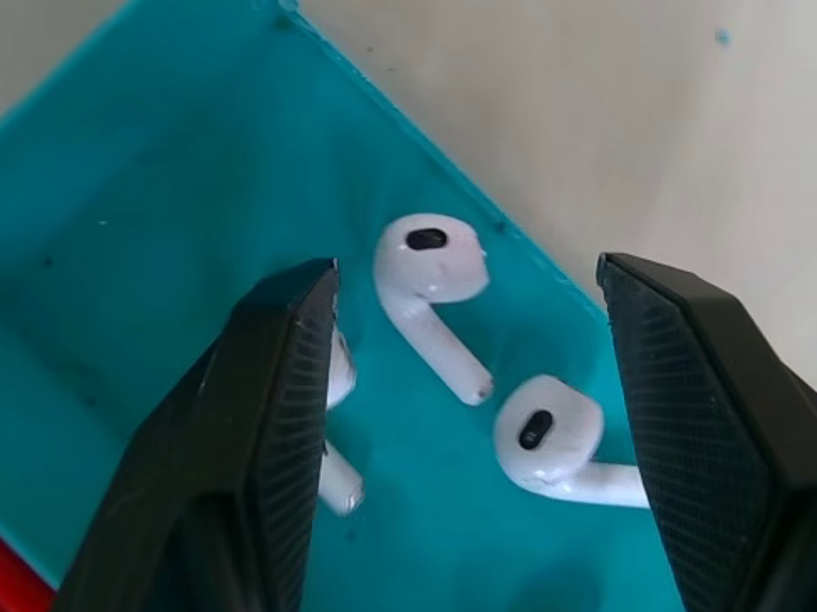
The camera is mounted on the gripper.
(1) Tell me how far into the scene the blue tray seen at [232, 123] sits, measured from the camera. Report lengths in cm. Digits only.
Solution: 11.0
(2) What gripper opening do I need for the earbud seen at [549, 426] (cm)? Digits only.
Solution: 1.6
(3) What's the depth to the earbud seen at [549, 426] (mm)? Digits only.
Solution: 106
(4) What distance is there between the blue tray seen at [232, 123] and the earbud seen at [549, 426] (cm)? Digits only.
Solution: 7.1
